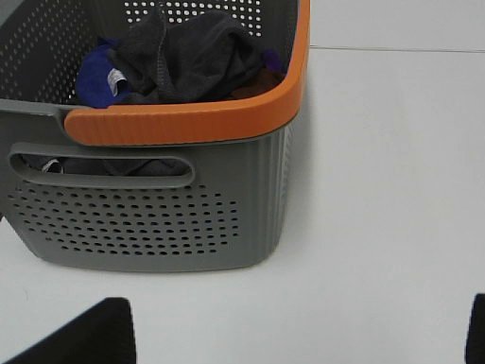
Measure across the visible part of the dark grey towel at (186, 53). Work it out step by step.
Physical size ≈ 15.0 cm
Endpoints: (110, 56), (260, 51)
Size in the image = √((260 − 110)² + (56 − 51)²) = 150 px
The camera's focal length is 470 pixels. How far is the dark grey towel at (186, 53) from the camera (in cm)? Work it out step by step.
Depth = focal length × physical size ÷ size in the image = 470 × 15.0 ÷ 150 = 47.0 cm
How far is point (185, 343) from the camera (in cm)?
37.9
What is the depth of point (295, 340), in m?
0.38
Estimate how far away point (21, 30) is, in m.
0.43
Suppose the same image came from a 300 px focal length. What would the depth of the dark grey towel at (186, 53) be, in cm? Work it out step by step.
Depth = focal length × physical size ÷ size in the image = 300 × 15.0 ÷ 150 = 30.0 cm
